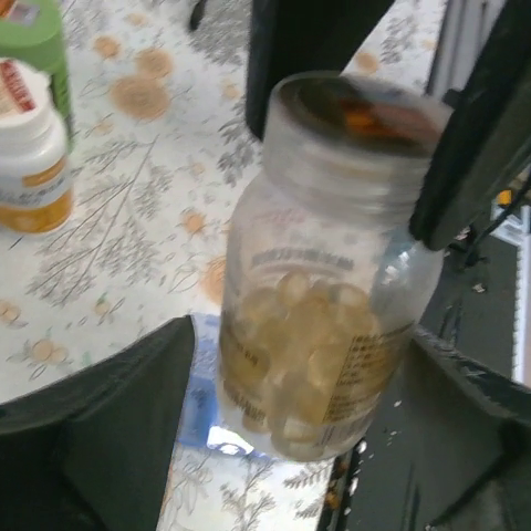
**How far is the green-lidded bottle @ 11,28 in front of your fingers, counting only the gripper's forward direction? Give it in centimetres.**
Roughly 17.0 cm ahead of the tips.

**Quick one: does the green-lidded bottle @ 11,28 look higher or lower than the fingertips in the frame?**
In the frame, the green-lidded bottle @ 11,28 appears higher than the fingertips.

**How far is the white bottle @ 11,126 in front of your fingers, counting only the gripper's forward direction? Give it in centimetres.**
Roughly 11.2 cm ahead of the tips.

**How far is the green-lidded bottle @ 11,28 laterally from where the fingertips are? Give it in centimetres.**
14.6 cm to the left, approximately.

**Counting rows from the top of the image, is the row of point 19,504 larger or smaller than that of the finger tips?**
The row number is larger for point 19,504.

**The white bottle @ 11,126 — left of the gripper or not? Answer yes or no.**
Yes.

